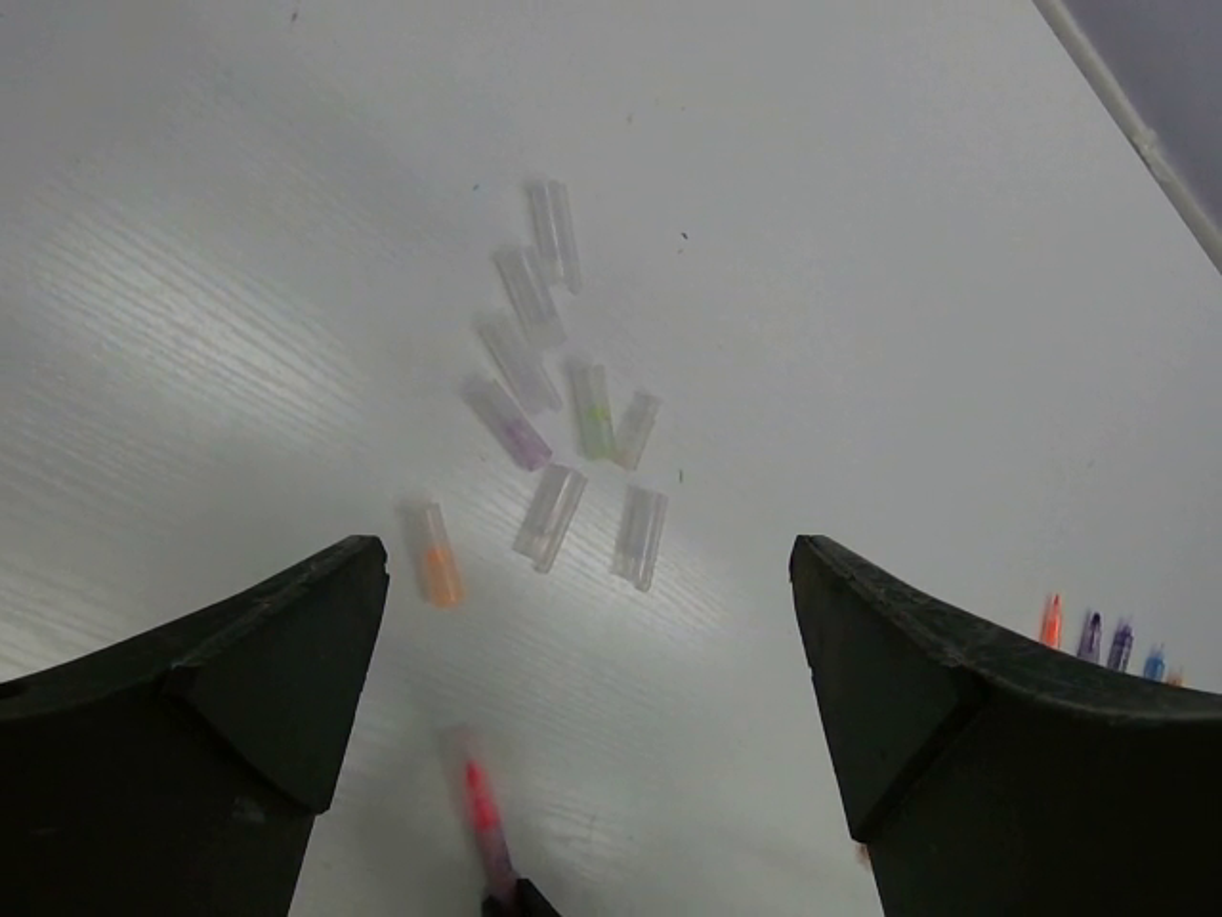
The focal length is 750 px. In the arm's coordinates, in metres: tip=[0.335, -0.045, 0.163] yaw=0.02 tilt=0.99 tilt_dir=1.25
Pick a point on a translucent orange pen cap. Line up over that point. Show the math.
Translucent orange pen cap: pixel (443, 581)
Going straight down, the gripper lands at: (422, 517)
Offset right in the image ~ 0.008 m
Offset up in the image ~ -0.025 m
Image right, in the arm's axes = (cos(yaw), sin(yaw)) = (cos(0.02), sin(0.02)) = (1.000, 0.020)
Image up, in the arm's axes = (-sin(yaw), cos(yaw)) = (-0.020, 1.000)
Move = offset right * image right + offset up * image up = 0.008 * (1.000, 0.020) + (-0.025) * (-0.020, 1.000) = (0.009, -0.025) m
Target = tip + move = (0.335, -0.045) + (0.009, -0.025) = (0.344, -0.070) m
Length of the move = sqrt(0.009**2 + (-0.025)**2) = 0.027 m
Lined up before the move (within 0.02 m)? 0.027 >= 0.02, so no
